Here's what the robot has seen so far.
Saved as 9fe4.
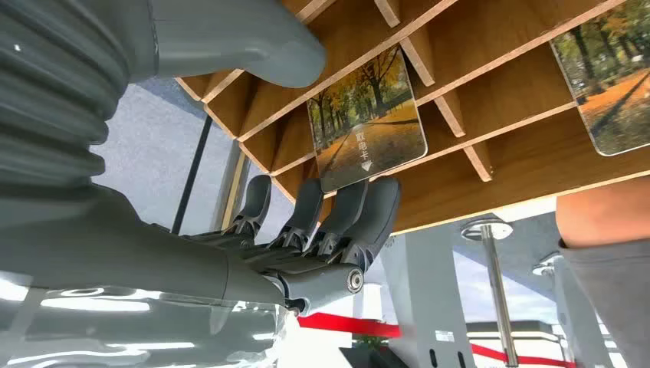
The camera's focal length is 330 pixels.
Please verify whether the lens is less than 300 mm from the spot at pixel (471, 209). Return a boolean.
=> True
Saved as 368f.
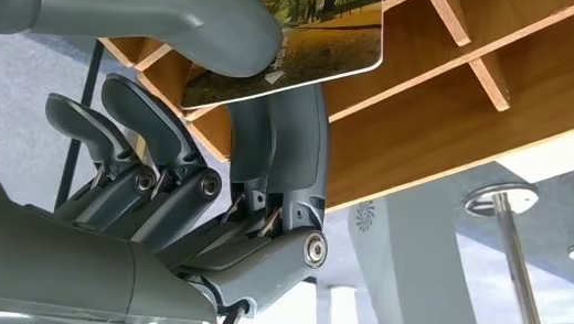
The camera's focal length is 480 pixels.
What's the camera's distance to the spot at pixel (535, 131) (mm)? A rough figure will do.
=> 145
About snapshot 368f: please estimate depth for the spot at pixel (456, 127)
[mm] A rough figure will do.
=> 162
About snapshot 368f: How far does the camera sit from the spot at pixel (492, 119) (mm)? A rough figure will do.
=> 155
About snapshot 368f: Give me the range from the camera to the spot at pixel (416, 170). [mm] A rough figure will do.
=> 166
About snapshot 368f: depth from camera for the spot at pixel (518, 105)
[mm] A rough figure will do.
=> 151
